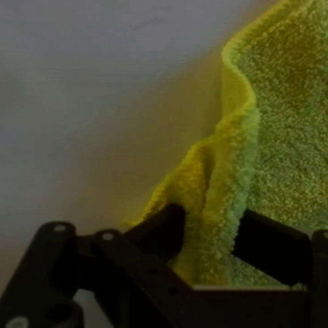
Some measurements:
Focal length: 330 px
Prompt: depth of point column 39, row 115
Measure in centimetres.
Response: 14.5 cm or so.

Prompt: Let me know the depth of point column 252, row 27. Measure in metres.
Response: Around 0.146 m.

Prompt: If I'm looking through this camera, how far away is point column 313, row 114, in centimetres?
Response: Depth: 14.9 cm.

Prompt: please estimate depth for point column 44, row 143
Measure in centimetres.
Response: It's about 14.8 cm away.

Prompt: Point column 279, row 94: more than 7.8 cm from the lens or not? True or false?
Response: true

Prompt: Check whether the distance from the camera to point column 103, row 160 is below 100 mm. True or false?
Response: false

